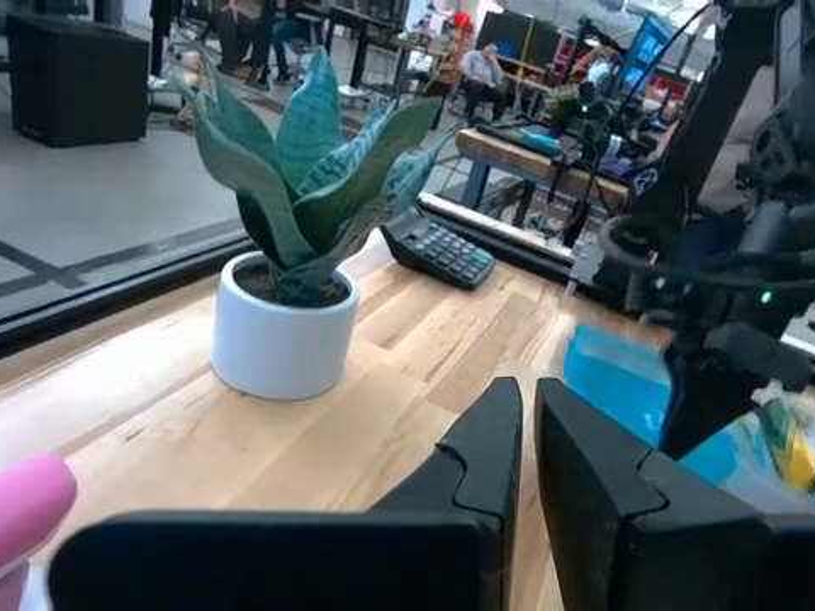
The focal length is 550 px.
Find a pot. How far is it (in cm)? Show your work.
Position in the image: (281, 345)
Edges: (215, 315), (348, 344)
Size in pixels = sqrt((348 - 215)**2 + (344 - 315)**2) = 136 px
Real size ~ 9.3 cm
Depth = focal length * real size / size in pixels = 550 * 9.3 / 136 = 37.6 cm
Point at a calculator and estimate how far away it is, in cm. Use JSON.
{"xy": [432, 252], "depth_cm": 68.3}
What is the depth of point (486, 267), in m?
0.728
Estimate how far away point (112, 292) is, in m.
0.418
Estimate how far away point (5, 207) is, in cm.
206.0
